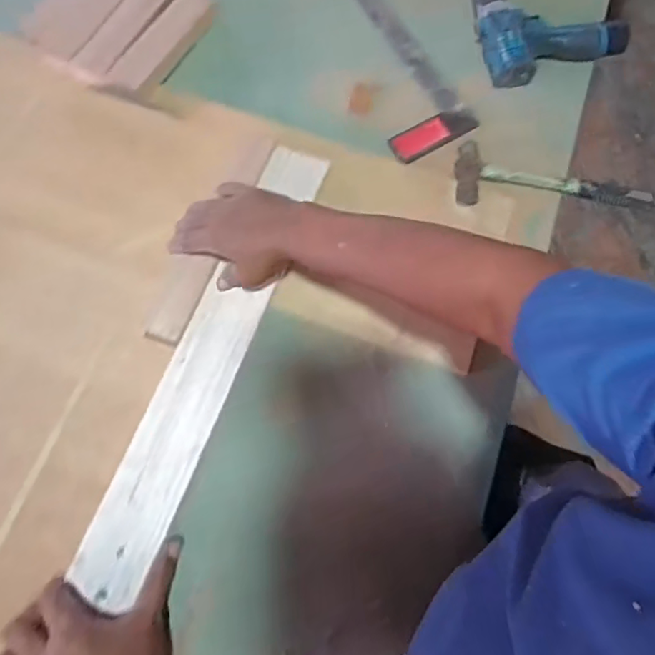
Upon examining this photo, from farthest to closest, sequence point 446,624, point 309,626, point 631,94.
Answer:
point 631,94 → point 309,626 → point 446,624

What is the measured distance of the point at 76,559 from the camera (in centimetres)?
62.2

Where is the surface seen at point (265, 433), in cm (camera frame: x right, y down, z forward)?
(-5.7, 10.0, 64.3)

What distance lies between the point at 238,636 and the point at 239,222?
0.389 metres

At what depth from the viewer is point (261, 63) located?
752 millimetres

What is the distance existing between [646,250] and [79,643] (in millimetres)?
1548

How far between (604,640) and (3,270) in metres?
0.687

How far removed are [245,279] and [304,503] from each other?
0.773 feet

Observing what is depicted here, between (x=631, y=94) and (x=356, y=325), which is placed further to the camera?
(x=631, y=94)

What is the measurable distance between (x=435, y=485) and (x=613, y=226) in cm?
124.2

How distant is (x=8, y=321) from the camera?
699mm

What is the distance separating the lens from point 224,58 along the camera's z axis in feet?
2.456

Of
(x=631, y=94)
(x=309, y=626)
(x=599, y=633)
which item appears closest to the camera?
(x=599, y=633)

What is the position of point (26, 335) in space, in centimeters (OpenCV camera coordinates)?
(-32.0, -0.4, 69.7)

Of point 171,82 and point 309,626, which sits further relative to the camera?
point 171,82

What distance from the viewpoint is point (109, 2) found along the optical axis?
2.502ft

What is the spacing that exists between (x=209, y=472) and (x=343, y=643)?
20.5 centimetres

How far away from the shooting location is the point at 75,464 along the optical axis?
66.3cm

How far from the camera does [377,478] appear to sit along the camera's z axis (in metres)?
0.642

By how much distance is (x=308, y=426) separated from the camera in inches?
25.40

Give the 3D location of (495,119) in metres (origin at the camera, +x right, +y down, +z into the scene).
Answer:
(0.247, -0.307, 0.771)

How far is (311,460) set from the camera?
0.644 m
